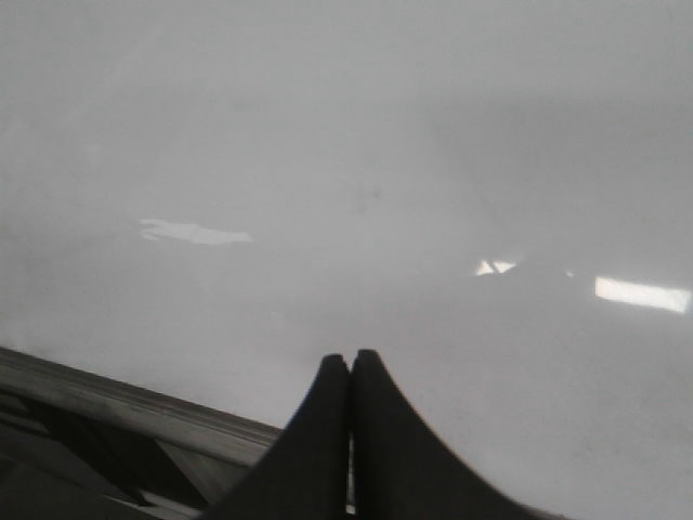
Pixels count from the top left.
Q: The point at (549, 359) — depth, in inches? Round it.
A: 8 inches
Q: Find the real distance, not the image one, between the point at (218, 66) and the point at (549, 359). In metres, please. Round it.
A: 0.19 metres
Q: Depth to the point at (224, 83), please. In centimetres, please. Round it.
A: 24 centimetres
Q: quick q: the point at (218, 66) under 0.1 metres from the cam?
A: no
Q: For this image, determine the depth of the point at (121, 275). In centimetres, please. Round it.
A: 27 centimetres
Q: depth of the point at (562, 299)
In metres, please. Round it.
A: 0.19 metres
